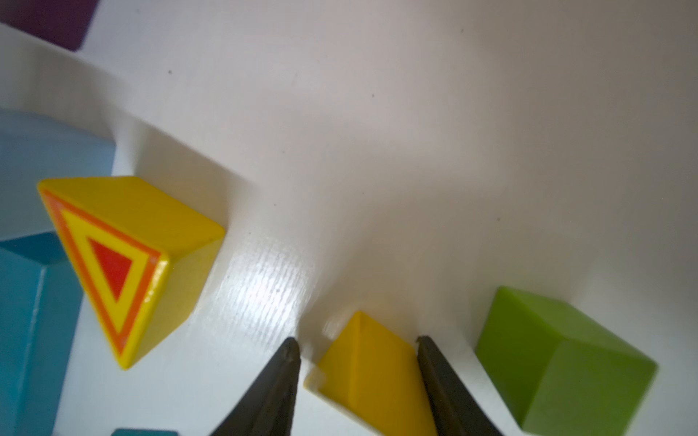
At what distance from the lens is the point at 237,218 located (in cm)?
9.4

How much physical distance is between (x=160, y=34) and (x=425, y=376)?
0.473 feet

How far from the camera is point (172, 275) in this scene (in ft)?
0.244

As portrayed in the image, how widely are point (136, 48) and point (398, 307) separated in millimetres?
129

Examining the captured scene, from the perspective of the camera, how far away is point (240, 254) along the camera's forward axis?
3.78 inches

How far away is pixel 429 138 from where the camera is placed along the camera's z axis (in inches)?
3.53

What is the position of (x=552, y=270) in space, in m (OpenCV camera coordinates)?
(0.080, 0.021, 0.098)

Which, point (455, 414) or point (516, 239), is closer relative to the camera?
point (455, 414)

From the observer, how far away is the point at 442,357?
3.33 inches

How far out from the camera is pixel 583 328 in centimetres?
7.9

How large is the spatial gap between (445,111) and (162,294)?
0.109m

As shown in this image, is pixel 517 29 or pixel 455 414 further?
pixel 517 29

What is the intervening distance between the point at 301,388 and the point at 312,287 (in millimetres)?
44

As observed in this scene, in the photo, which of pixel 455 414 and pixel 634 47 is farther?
pixel 634 47

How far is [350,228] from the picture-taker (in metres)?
0.095

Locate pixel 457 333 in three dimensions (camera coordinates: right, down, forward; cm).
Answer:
(4.3, 4.6, 10.2)

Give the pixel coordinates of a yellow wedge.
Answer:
[373, 378]

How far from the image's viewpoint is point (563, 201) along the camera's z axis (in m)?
0.093

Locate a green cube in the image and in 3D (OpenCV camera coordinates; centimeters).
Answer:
(558,362), at (6.0, 4.1, 7.2)
